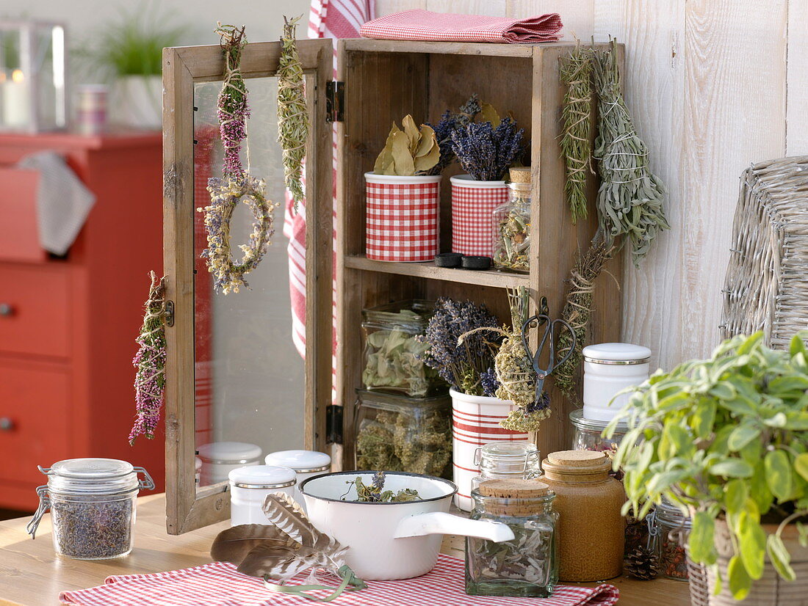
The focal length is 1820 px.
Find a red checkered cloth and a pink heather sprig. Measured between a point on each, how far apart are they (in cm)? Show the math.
Red checkered cloth: at (462, 28), depth ≈ 210.1 cm
Pink heather sprig: at (150, 363), depth ≈ 202.7 cm
Gap in the image plane ≈ 52.1 cm
Depth gap = 210.1 − 202.7 = 7.4 cm
Straight-line distance = √(gap in the image plane² + depth gap²) = √(52.1² + 7.4²) = 52.6 cm
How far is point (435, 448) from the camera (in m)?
2.239
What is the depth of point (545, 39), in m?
2.096
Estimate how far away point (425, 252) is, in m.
2.216
